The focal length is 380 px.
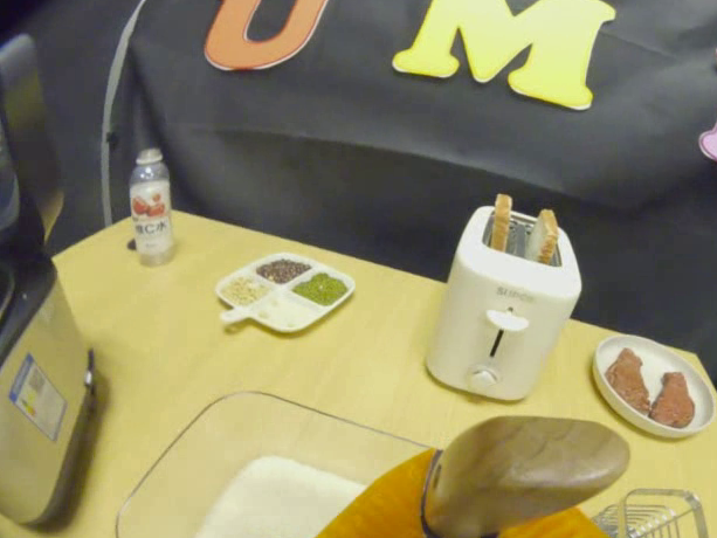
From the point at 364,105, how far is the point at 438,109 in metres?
0.129

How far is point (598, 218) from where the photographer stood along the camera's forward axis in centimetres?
55.5

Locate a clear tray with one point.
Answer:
(170, 488)

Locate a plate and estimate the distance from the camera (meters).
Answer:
(648, 388), 0.353 meters

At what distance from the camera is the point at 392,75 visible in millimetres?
580

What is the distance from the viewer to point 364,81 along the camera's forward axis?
0.595 metres

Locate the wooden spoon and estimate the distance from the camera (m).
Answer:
(525,459), 0.063 m

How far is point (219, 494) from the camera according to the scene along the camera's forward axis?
0.218m

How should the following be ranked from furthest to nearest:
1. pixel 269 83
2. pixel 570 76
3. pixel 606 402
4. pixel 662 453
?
pixel 269 83
pixel 570 76
pixel 606 402
pixel 662 453

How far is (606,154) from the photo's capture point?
1.683 ft

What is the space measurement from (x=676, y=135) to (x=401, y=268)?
1.948 feet

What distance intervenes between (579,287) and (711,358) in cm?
65.1

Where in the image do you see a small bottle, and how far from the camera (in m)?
[152, 206], 0.472 m

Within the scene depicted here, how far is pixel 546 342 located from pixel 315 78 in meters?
0.622

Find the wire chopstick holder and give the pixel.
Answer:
(660, 523)

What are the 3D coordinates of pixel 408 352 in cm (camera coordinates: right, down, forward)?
(5.6, 10.8, 42.0)

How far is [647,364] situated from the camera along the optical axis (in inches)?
15.65

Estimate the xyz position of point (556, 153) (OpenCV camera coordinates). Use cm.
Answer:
(31.5, -23.1, 54.5)

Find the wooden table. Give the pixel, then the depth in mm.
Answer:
[170,347], 381 mm

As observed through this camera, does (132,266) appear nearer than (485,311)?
No

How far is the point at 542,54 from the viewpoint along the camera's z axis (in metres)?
0.492

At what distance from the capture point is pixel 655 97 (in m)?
0.439

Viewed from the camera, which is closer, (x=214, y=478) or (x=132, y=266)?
(x=214, y=478)
